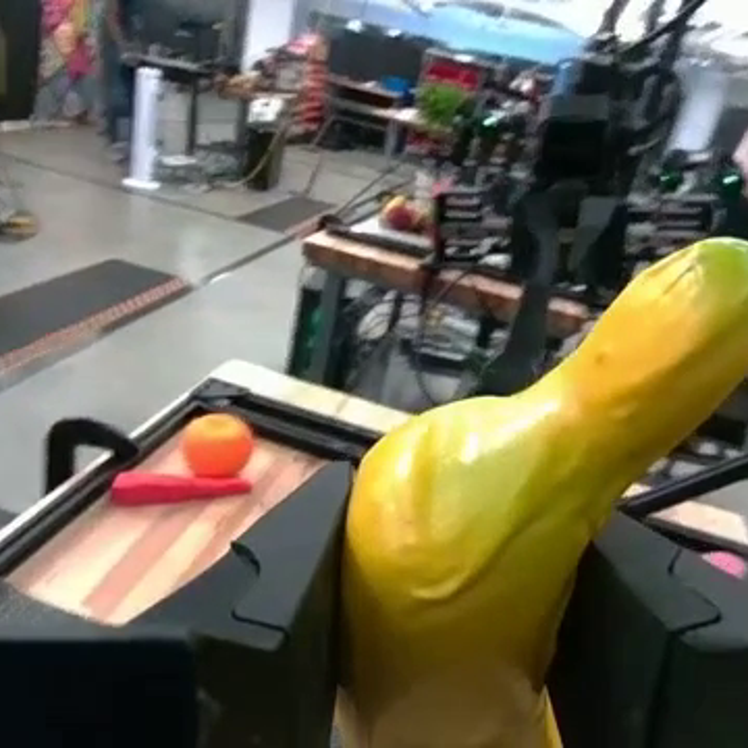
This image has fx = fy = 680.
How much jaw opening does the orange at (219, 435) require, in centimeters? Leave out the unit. 7.5
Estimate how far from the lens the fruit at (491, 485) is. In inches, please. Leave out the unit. 3.0
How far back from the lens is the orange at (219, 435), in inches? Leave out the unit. 28.6
